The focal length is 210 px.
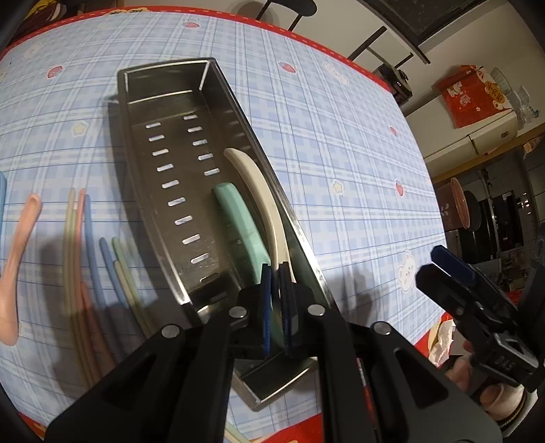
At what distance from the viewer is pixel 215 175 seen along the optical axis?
0.577ft

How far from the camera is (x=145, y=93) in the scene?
15.2 centimetres

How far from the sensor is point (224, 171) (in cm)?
18.1

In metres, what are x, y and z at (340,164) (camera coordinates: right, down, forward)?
(0.086, -0.073, 0.255)

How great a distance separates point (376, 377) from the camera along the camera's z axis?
48 millimetres

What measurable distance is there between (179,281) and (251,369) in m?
0.103

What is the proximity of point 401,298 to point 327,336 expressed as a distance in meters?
0.264

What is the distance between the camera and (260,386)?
0.397ft

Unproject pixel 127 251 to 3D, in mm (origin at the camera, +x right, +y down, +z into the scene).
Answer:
(-106, 22, 130)

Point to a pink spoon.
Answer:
(14, 266)

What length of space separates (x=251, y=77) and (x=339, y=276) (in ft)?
0.865

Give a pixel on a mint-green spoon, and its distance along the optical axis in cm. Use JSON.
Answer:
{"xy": [242, 225], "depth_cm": 15.5}

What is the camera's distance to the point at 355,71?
404mm

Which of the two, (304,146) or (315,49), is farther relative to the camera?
(315,49)

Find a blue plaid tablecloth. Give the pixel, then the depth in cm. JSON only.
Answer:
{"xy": [342, 169], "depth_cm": 25.5}

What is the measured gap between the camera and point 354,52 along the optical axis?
978 mm

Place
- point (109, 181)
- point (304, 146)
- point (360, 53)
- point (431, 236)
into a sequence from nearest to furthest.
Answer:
point (109, 181)
point (304, 146)
point (431, 236)
point (360, 53)

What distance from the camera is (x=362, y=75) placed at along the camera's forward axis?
1.355 feet

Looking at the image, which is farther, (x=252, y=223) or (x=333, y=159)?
(x=333, y=159)

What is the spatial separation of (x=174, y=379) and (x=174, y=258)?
10.8 centimetres

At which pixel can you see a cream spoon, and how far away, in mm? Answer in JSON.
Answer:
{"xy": [259, 190], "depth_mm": 126}

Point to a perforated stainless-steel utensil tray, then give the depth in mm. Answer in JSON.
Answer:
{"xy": [163, 190], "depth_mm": 152}
